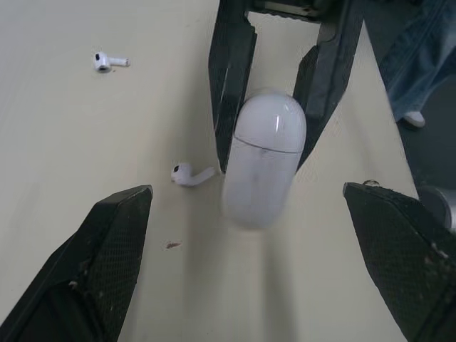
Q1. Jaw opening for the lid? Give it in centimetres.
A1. 2.0

